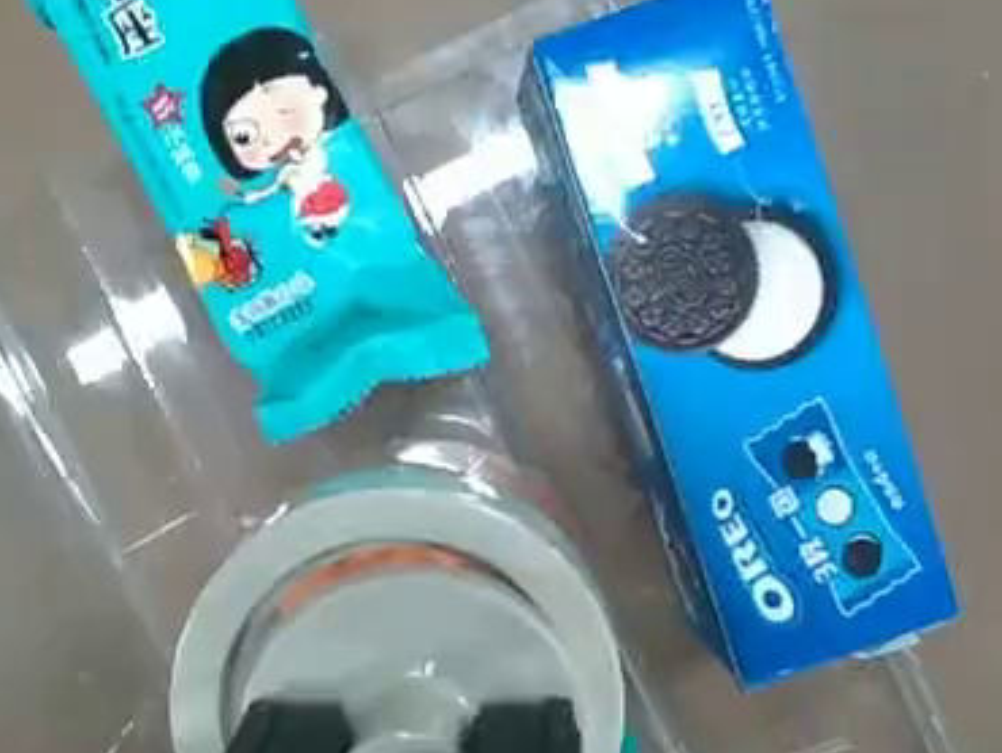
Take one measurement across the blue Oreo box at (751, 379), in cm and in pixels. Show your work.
Physical size ≈ 17.2 cm
Edges: (630, 8), (842, 657)
Size in the image = √((842 − 630)² + (657 − 8)²) = 683 px
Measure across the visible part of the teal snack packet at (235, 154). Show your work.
Physical size ≈ 4.5 cm
Edges: (150, 197), (344, 100)
Size in the image = √((344 − 150)² + (197 − 100)²) = 217 px
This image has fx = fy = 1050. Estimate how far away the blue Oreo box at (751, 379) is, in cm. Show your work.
Distance = focal length × physical size / size in the image = 1050 × 17.2 / 683 = 26.4 cm
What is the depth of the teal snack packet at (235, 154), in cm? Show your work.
Distance = focal length × physical size / size in the image = 1050 × 4.5 / 217 = 21.8 cm
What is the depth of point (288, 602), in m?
0.16
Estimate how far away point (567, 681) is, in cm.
15.7
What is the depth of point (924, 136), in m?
0.34
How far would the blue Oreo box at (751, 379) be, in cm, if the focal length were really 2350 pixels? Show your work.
Distance = focal length × physical size / size in the image = 2350 × 17.2 / 683 = 59.2 cm
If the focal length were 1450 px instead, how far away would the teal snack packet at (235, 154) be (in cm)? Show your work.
Distance = focal length × physical size / size in the image = 1450 × 4.5 / 217 = 30.1 cm
